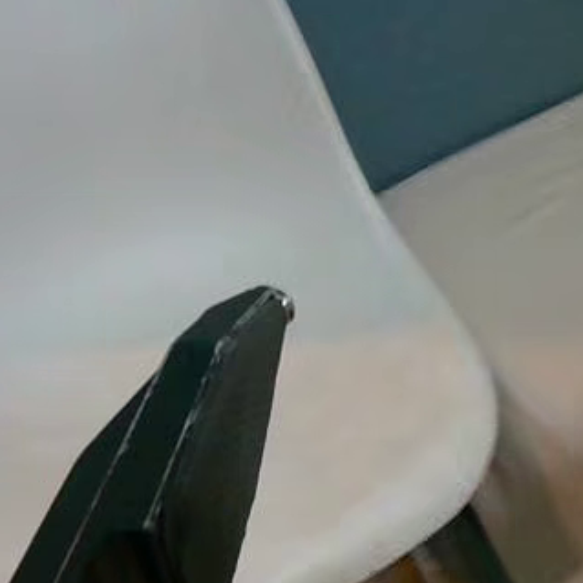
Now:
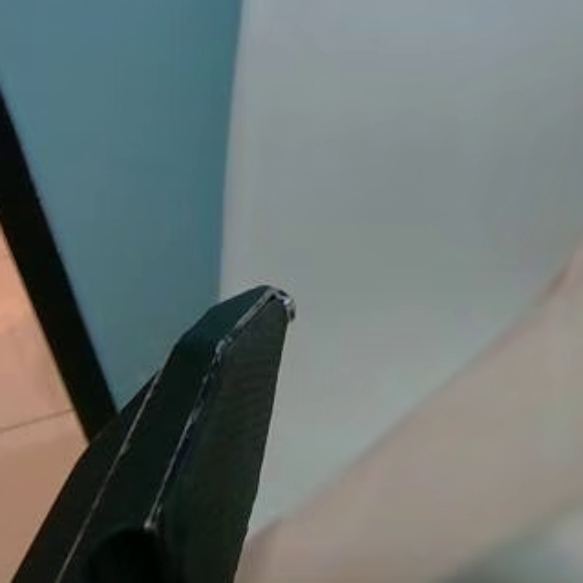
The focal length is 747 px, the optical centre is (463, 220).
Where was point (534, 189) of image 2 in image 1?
[152, 136]
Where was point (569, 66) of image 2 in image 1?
[167, 55]
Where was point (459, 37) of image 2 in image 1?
[84, 40]
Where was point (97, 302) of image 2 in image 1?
out of view
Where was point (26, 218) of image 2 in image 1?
out of view
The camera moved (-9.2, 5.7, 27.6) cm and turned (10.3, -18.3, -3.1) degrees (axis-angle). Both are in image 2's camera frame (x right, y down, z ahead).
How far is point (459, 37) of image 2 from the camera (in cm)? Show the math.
Same point in image 1: (84, 40)
Lens distortion: small
Without the rotation = (84, 40) rotated by (-10.3, 18.3, 3.1) degrees = (362, 177)
Disparity in y = 177 - 37 = 140 px
Pixels from centre = 177 - 220 = -43 px
Depth = (focal length * move down - pixels from centre * move ahead) / disparity = (747 * 5.7 - (-43) * 27.6) / 140 = (4257.9 - (-1186.8)) / 140 = 5444.7 / 140 = 38.9 cm
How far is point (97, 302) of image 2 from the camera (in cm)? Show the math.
Same point in image 1: out of view, so can't triangulate
Depth ≈ 47.1 cm
